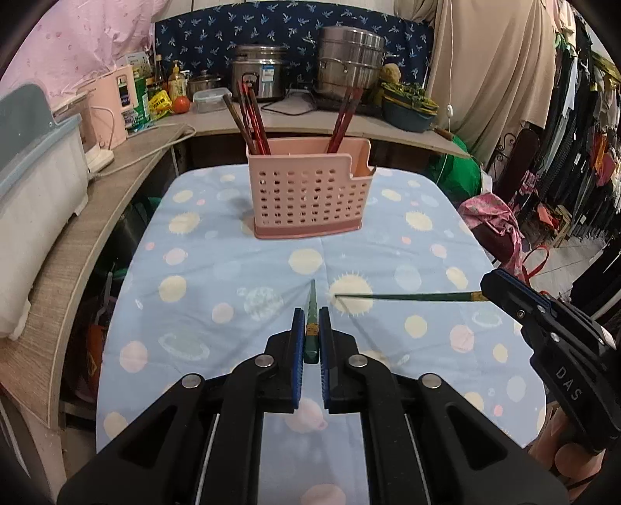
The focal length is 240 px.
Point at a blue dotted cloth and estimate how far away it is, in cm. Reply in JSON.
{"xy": [205, 291], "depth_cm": 30.7}
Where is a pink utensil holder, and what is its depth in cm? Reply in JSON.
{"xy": [307, 192], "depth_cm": 32.9}
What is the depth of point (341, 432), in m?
0.205
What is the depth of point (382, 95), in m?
0.786
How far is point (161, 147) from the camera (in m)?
0.456
